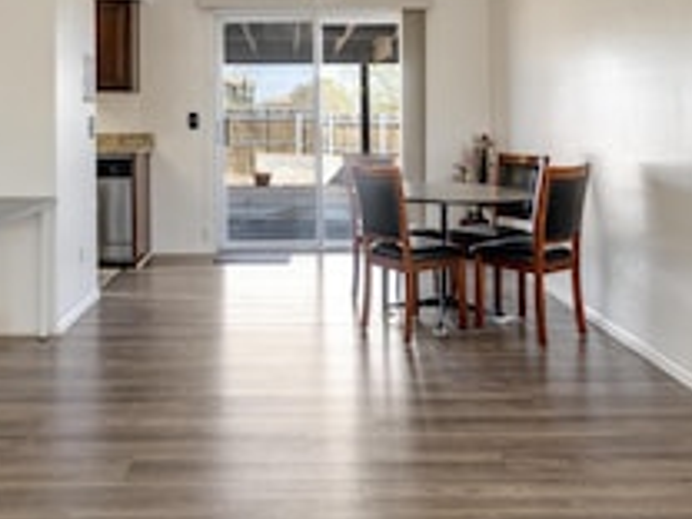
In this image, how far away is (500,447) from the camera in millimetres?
2941

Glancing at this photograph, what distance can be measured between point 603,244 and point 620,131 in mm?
646

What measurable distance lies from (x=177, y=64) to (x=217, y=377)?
14.4 feet

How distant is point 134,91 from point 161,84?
0.99 ft

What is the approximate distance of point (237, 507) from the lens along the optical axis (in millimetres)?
2445

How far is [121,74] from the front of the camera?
7.04 meters

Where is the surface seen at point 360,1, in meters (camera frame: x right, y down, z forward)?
(0.12, -2.33, 7.51)

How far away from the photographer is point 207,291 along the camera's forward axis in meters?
5.77

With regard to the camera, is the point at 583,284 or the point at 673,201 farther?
the point at 583,284

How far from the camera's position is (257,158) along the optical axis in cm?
779

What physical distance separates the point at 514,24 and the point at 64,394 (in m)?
4.63

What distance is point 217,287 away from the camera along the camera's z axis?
232 inches

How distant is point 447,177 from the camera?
783cm

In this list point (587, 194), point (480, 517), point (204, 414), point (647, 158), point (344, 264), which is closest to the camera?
point (480, 517)

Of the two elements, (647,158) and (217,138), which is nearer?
(647,158)

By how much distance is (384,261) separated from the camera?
462 centimetres

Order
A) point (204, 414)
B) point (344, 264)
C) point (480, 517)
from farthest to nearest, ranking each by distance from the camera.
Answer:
1. point (344, 264)
2. point (204, 414)
3. point (480, 517)

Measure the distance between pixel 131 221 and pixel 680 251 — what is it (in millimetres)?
4407

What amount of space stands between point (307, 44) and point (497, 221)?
303 centimetres

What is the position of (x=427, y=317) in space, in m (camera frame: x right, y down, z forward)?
(0.45, 0.31, 4.94)

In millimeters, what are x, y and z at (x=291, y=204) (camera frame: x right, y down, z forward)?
(-540, -544, 8077)

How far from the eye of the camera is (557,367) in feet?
13.0

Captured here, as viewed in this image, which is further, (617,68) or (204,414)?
(617,68)
